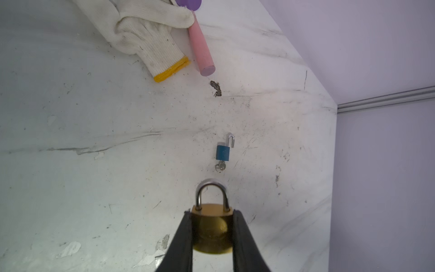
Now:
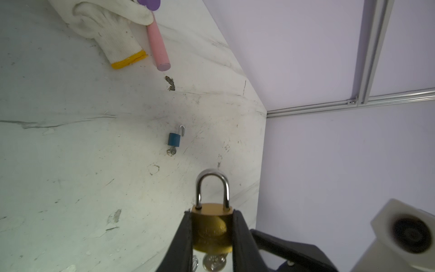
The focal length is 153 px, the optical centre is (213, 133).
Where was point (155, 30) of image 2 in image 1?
[197, 32]
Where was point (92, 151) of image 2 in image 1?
[139, 172]
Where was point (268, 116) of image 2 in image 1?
[340, 111]
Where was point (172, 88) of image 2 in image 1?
[219, 94]
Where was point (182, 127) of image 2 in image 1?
[231, 137]
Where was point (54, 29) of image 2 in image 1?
[100, 51]
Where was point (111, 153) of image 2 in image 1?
[157, 173]
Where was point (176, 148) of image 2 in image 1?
[225, 162]
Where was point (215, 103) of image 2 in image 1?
[269, 103]
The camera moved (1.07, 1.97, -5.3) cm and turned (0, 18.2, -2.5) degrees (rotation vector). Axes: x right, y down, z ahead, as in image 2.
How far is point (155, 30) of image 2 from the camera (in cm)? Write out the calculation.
Match in image 1: (197, 32)
Lens distortion: small, but non-square pixels can throw off triangulation
Estimated depth ≈ 28.0 cm
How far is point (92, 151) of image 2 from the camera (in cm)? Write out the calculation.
Match in image 1: (139, 172)
Lens distortion: small
With the camera's turn undone = (139, 172) rotated by (0, -18.2, 2.5) degrees = (63, 177)
Parallax in x = 63 - 92 = -29 px
Pixels from centre = 63 - 213 = -150 px
Depth = (focal length · move right - pixels from centre · move ahead) / parallax = (153 · 1.07 - (-150) · (-5.3)) / (-29) = (163.71 - 795) / (-29) = -631.29 / (-29) = 21.8 cm
